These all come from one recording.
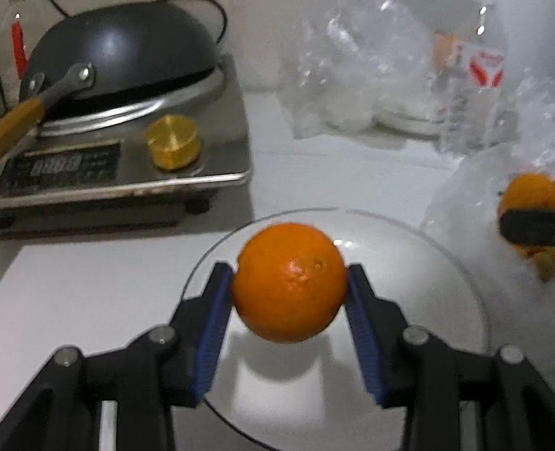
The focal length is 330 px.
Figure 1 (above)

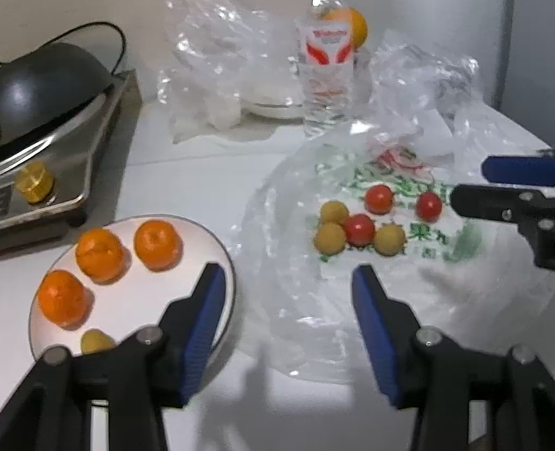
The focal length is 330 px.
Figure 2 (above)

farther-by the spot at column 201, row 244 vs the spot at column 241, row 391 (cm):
7.4
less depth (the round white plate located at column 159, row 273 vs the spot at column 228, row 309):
spot at column 228, row 309
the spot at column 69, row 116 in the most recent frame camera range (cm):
36.1
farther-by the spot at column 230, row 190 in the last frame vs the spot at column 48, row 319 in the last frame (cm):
15.6
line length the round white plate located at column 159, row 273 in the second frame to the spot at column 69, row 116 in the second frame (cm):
27.2
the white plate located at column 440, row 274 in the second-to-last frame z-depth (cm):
20.3
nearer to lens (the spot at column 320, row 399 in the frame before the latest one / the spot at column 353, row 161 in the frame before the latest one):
spot at column 320, row 399 in the frame before the latest one
